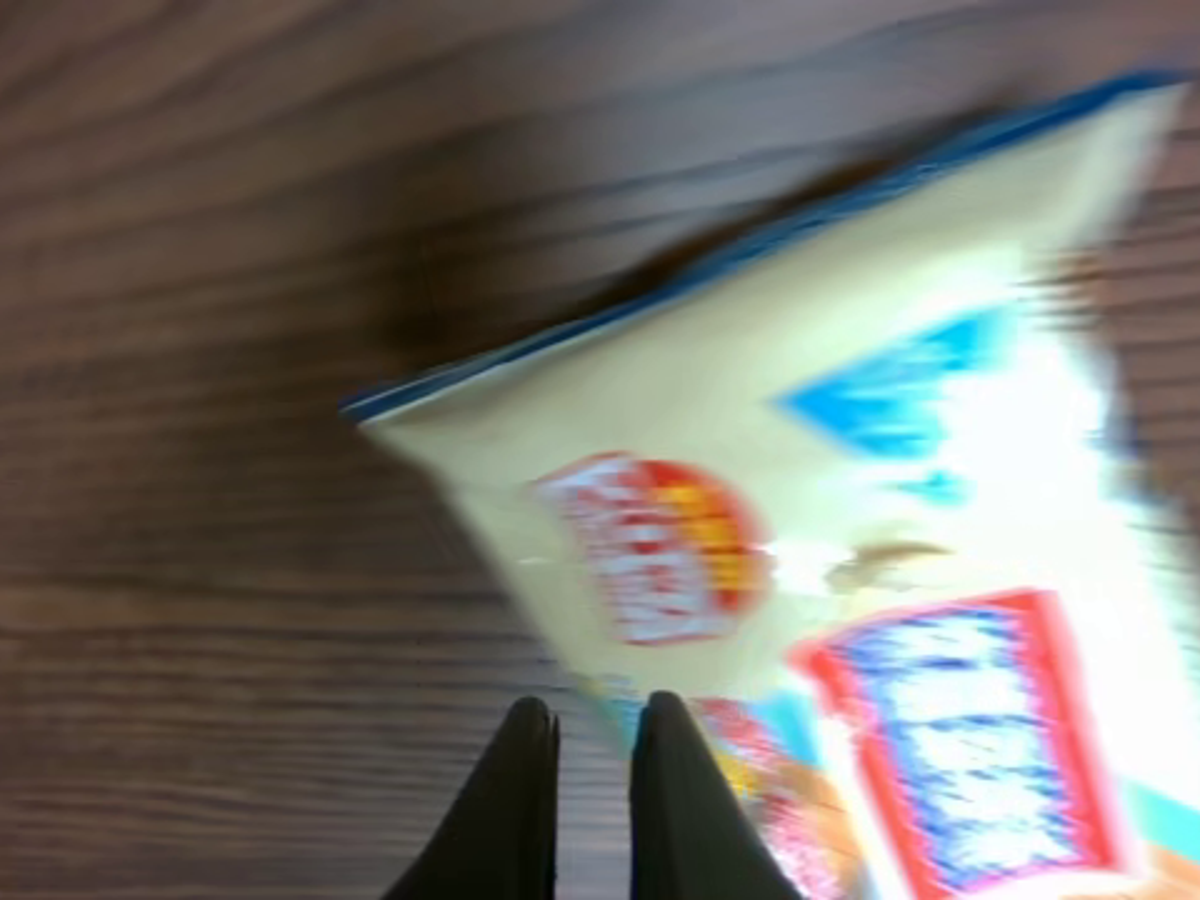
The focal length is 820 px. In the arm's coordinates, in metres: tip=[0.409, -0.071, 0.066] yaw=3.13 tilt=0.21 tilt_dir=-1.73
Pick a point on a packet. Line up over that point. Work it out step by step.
Packet: pixel (823, 526)
Going straight down, the gripper lands at: (567, 583)
Offset right in the picture: about 0.038 m
Offset up in the picture: about 0.016 m
Picture right, in the arm's axes = (cos(yaw), sin(yaw)) = (cos(3.13), sin(3.13)) = (-1.000, 0.012)
Picture up, in the arm's axes = (-sin(yaw), cos(yaw)) = (-0.012, -1.000)
Move = offset right * picture right + offset up * picture up = 0.038 * (-1.000, 0.012) + 0.016 * (-0.012, -1.000) = (-0.038, -0.016) m
Target = tip + move = (0.409, -0.071) + (-0.038, -0.016) = (0.371, -0.087) m
Distance to move = sqrt((-0.038)^2 + (-0.016)^2) = 0.041 m
Lined up before moving (within 0.02 m)? 0.041 >= 0.02, so no
